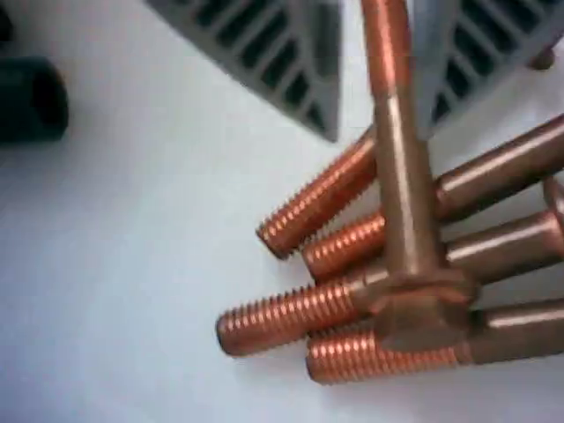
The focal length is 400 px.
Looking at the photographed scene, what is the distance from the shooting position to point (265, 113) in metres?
0.154

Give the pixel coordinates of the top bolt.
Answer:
(401, 195)

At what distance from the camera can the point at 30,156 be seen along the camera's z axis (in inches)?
6.23
